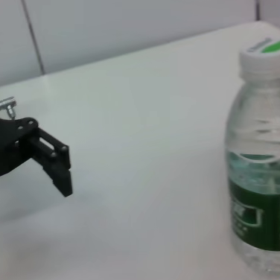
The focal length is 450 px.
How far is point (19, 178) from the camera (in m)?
0.531
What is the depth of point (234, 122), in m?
0.309
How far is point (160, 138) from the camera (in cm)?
54.5
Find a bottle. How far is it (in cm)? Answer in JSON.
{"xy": [272, 187], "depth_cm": 30.4}
